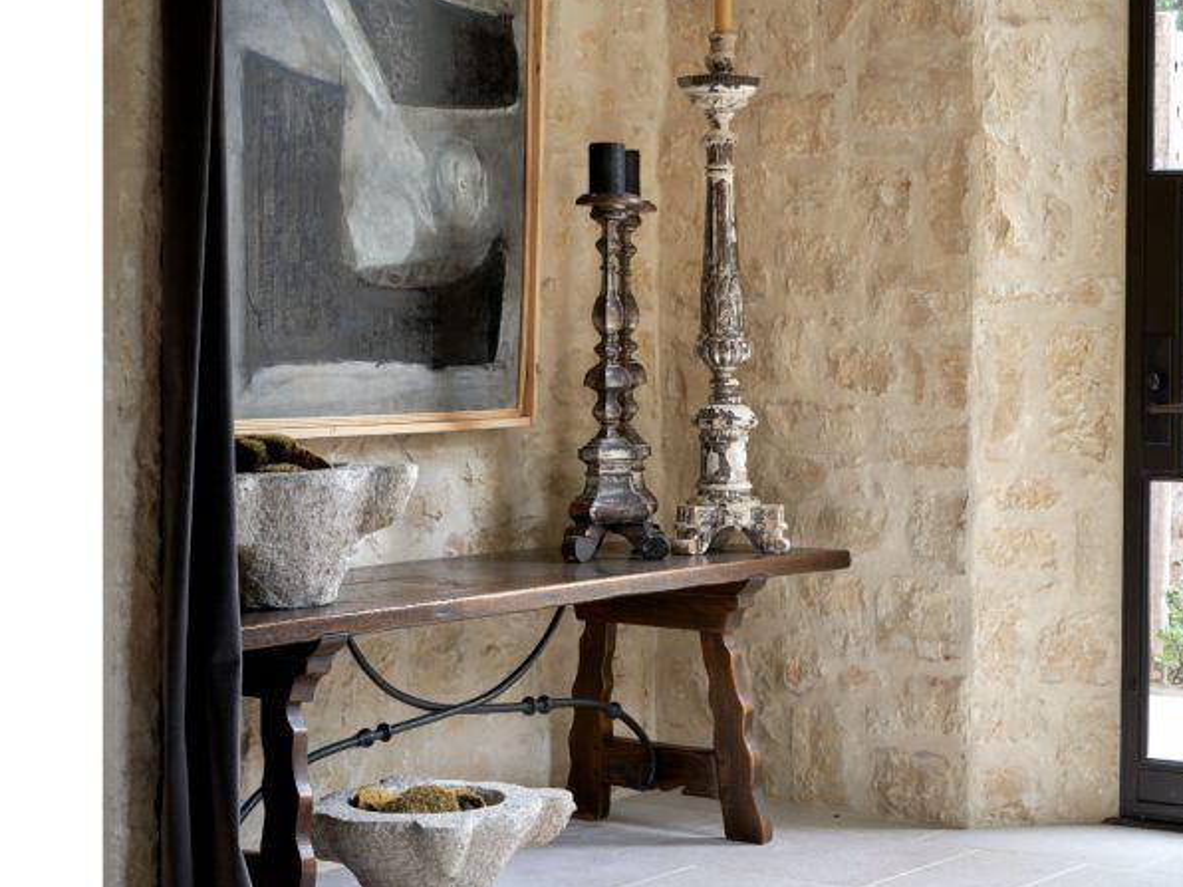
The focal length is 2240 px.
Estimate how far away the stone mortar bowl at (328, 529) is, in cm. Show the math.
Endpoints: (234, 483), (416, 483)
Actual span ≈ 31.3 cm
Apparent span = 416 − 234 = 182 px
Distance = focal length × actual span / apparent span = 2240 × 31.3 / 182 = 385.2 cm
